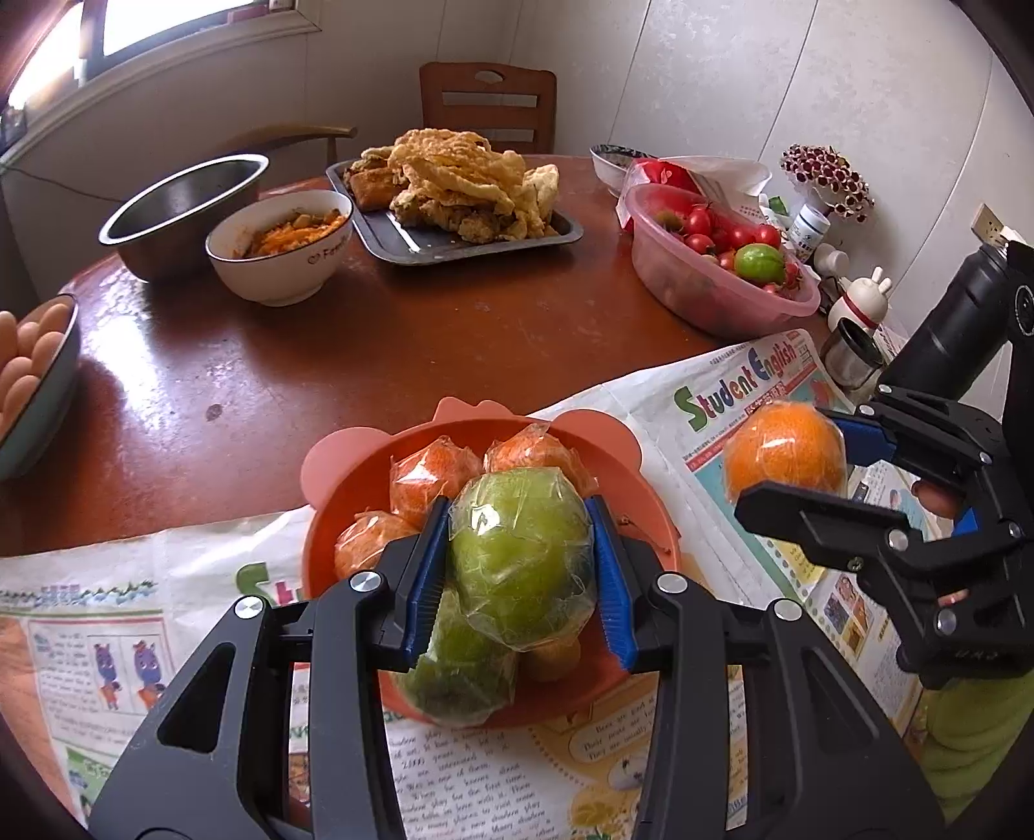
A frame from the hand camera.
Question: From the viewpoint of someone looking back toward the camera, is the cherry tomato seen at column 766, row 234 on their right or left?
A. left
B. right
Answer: A

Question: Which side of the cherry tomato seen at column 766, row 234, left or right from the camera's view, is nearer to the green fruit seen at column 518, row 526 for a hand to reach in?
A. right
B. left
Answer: B

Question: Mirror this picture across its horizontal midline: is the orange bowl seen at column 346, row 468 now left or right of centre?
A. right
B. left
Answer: B

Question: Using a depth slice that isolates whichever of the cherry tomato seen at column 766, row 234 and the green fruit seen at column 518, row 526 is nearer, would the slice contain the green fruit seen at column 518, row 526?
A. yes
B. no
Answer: A

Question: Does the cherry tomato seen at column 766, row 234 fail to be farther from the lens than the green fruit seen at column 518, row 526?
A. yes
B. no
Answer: B

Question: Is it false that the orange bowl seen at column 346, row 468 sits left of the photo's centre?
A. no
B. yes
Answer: A

